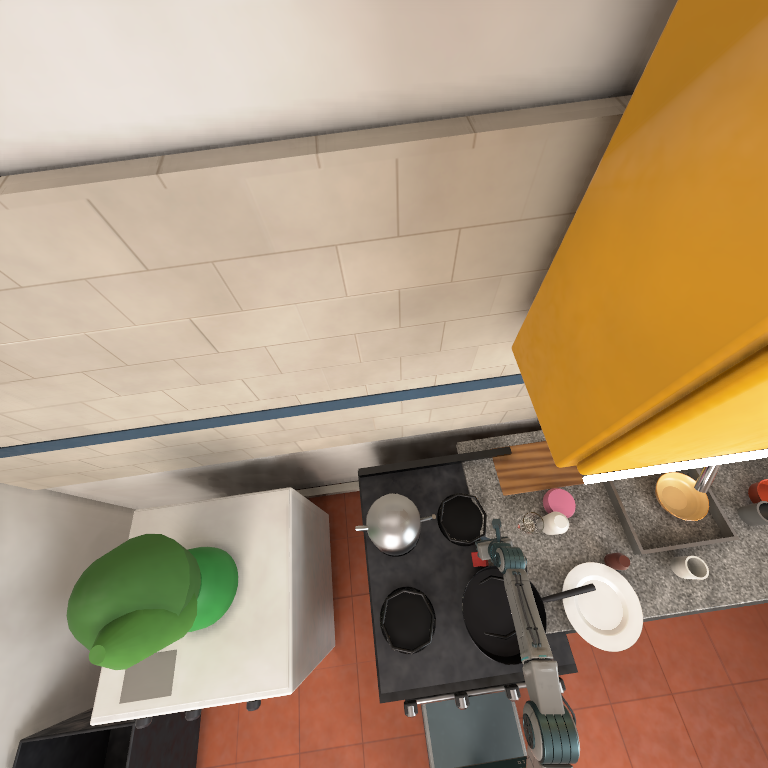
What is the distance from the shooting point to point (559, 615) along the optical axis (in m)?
1.187

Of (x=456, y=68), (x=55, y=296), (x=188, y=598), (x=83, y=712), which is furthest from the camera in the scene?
(x=83, y=712)

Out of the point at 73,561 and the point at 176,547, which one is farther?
the point at 73,561

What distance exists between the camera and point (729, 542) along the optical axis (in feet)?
4.150

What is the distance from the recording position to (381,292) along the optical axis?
718 millimetres

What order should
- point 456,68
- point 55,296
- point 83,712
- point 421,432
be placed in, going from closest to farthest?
point 456,68 < point 55,296 < point 421,432 < point 83,712

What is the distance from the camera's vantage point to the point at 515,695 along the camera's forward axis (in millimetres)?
1115

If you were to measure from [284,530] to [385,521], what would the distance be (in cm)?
50.2

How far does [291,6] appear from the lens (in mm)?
392

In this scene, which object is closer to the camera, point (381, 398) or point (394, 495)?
point (381, 398)

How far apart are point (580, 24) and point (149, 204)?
62.9cm

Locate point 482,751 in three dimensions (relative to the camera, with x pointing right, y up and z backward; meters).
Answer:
(0.436, -1.625, -1.514)

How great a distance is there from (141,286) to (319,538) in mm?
1646

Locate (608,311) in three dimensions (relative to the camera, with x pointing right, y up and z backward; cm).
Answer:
(28.9, 9.3, -44.1)

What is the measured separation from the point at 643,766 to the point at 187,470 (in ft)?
8.638

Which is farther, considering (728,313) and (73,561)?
(73,561)

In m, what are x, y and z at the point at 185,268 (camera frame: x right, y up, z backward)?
(-0.350, 0.204, -0.603)

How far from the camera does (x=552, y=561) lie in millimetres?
1266

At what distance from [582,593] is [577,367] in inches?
40.83

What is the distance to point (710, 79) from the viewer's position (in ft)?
0.926

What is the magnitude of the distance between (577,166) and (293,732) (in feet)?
8.461

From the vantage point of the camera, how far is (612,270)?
423 mm

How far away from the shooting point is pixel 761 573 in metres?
1.214
